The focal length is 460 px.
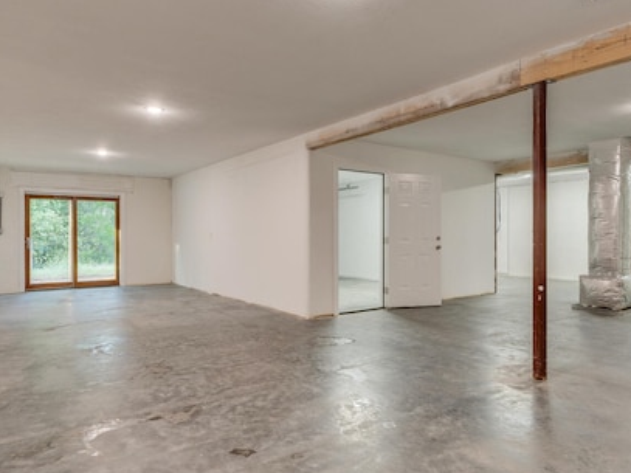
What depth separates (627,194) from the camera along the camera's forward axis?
634 centimetres

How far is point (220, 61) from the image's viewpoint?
11.6 feet

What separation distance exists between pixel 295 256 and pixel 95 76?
3310mm

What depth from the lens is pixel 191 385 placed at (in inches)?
134

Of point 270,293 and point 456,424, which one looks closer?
point 456,424

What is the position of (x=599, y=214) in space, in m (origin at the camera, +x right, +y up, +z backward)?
(4.02, 0.30, -6.45)

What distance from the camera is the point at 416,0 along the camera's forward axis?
2.61 metres

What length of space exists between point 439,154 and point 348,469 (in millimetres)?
6290

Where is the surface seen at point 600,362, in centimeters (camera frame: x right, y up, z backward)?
(250, -110, -397)

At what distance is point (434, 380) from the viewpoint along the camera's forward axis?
3495mm

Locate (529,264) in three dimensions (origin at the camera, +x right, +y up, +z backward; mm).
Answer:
(5407, -712, -11491)

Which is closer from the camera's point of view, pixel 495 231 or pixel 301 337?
pixel 301 337

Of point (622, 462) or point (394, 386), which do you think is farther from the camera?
point (394, 386)

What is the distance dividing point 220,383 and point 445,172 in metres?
5.65

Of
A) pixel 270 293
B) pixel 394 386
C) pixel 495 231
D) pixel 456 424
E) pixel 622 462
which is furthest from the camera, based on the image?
pixel 495 231

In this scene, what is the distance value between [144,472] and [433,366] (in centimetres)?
248

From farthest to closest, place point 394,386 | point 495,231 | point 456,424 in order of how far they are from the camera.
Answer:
point 495,231 → point 394,386 → point 456,424

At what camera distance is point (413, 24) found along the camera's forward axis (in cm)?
292

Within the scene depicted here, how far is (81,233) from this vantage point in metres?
9.72

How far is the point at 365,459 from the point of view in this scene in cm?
228

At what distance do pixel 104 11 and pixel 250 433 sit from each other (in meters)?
2.60

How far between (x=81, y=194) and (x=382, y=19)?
8685mm

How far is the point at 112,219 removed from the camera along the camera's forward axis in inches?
397
